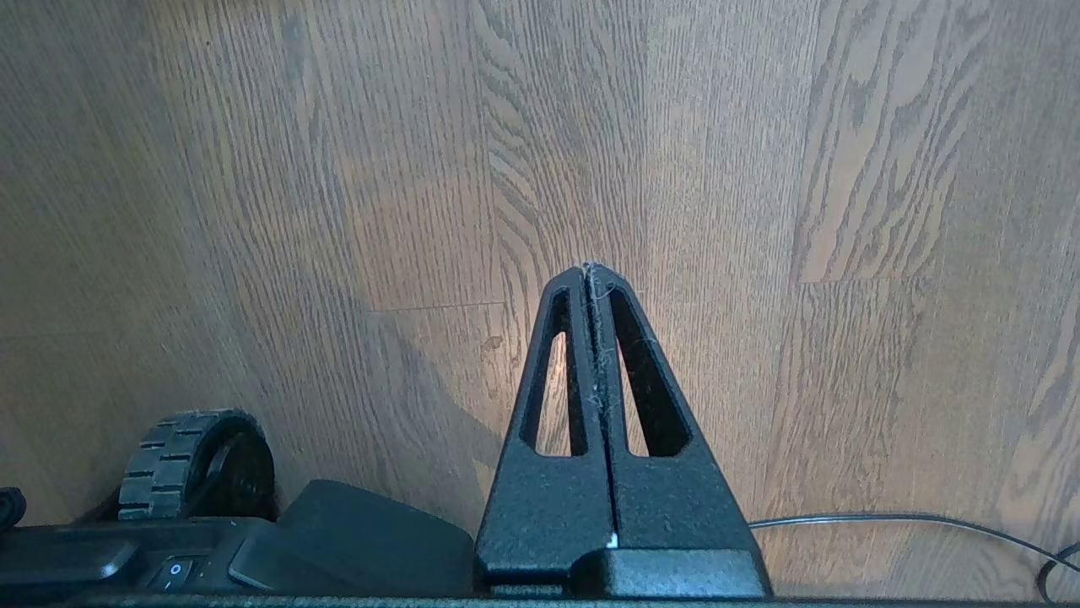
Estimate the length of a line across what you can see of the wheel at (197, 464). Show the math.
Actual size ≈ 12.3 cm
Opposite edges: (127, 465), (272, 464)
Size in the image = √((272 - 127)² + (465 - 464)²) = 145 px
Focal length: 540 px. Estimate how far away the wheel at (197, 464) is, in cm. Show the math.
Depth = focal length · actual size / size in the image = 540 · 12.3 / 145 = 45.8 cm
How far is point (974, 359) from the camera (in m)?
0.49
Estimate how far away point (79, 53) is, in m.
0.41
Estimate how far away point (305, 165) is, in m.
0.44
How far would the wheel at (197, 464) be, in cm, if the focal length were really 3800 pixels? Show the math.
Depth = focal length · actual size / size in the image = 3800 · 12.3 / 145 = 322.3 cm
